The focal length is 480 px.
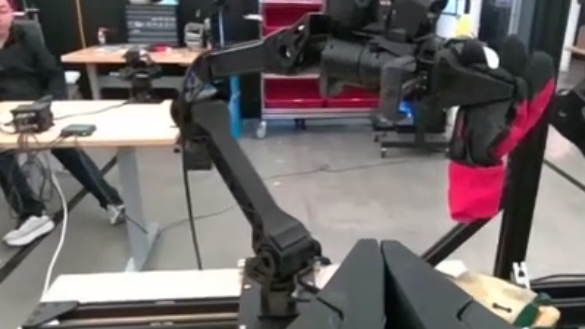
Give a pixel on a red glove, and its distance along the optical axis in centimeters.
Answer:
[488,166], 44.8 centimeters

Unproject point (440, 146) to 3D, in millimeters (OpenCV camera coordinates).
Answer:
(1326, -163, 4164)

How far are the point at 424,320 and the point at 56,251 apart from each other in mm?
2896

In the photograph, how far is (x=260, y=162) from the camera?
13.017ft

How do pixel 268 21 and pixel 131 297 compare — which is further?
pixel 268 21

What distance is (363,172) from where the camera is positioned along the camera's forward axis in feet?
12.181

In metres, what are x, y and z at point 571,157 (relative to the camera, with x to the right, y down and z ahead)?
(2.442, -0.060, 3.948)

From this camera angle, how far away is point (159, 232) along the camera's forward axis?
2789 mm

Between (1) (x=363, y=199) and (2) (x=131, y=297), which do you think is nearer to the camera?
(2) (x=131, y=297)

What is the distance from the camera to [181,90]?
73.5 cm

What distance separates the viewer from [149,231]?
8.721ft

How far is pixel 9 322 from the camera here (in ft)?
6.912

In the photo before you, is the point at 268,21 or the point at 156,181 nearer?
the point at 156,181

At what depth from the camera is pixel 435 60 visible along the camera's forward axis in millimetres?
447

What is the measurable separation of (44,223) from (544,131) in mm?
2837

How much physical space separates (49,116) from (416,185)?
2385mm

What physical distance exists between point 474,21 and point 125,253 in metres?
3.277

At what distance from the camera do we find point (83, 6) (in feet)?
15.024
